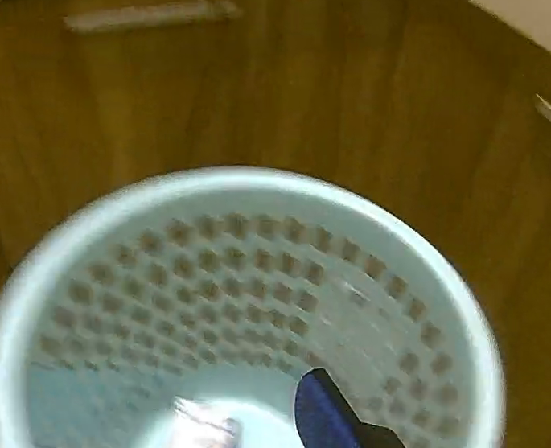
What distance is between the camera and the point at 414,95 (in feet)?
1.64

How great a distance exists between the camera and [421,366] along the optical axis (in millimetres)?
293

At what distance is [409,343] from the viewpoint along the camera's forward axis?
30.7 centimetres

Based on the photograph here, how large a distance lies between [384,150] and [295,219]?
0.922 ft

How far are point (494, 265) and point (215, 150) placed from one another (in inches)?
11.70

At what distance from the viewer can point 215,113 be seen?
475 mm

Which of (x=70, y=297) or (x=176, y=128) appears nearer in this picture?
(x=70, y=297)

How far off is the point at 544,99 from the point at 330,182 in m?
0.31

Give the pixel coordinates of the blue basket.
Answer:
(53, 244)

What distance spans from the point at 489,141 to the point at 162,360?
0.34 meters

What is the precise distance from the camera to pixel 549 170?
0.34 metres

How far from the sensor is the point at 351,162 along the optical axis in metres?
0.58

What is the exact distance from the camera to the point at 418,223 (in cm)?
53.7

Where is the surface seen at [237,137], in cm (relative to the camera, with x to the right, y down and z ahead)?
(-3.7, -8.9, 50.4)

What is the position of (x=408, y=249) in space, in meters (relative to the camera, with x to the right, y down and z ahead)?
(0.083, 0.015, 0.299)

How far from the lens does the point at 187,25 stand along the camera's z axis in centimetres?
40.3

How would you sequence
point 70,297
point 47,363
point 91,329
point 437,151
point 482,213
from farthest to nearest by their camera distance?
point 437,151, point 482,213, point 91,329, point 70,297, point 47,363

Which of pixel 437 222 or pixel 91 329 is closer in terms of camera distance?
pixel 91 329
